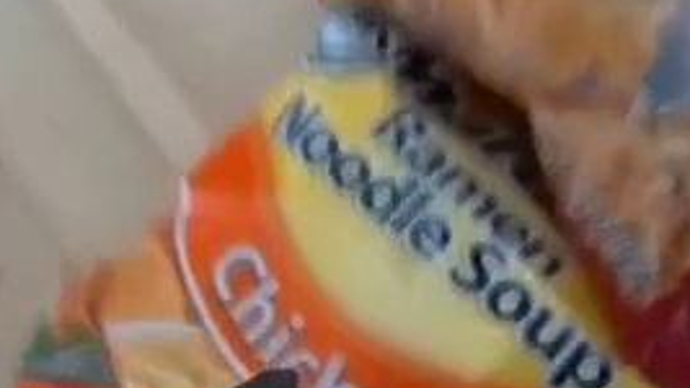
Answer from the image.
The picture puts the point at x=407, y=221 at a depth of 12.6 centimeters.
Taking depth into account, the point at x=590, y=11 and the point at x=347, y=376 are 6.4 centimeters apart.
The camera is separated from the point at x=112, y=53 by 22.6 centimeters.
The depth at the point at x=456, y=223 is 12.3 centimeters.
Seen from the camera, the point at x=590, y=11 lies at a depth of 12.2 centimeters.
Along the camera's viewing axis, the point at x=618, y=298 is 11.4 centimeters out.
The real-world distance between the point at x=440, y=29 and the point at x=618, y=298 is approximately 5.0 centimeters.
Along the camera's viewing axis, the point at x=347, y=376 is 12.2 centimeters out.
